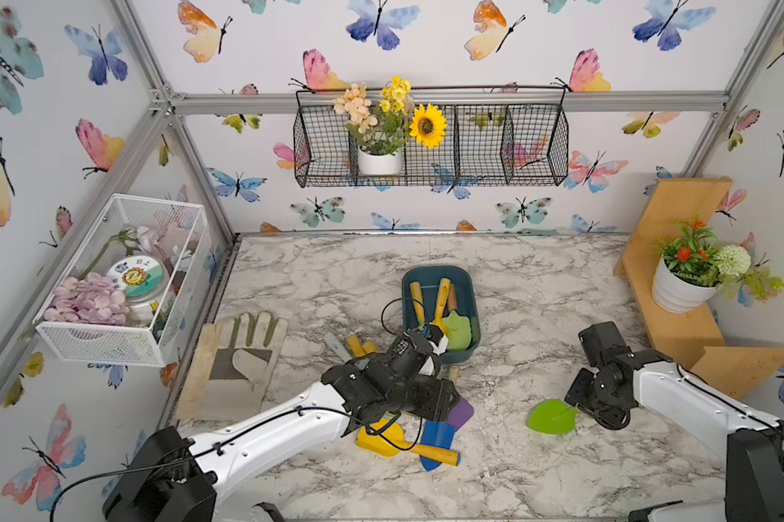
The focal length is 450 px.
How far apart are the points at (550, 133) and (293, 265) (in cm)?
70.3
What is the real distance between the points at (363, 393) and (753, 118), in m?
0.942
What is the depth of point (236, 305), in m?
1.089
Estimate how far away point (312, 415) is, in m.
0.526
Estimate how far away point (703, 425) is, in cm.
52.2
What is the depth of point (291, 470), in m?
0.849
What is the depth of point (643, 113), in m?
1.002
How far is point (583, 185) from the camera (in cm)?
115.1
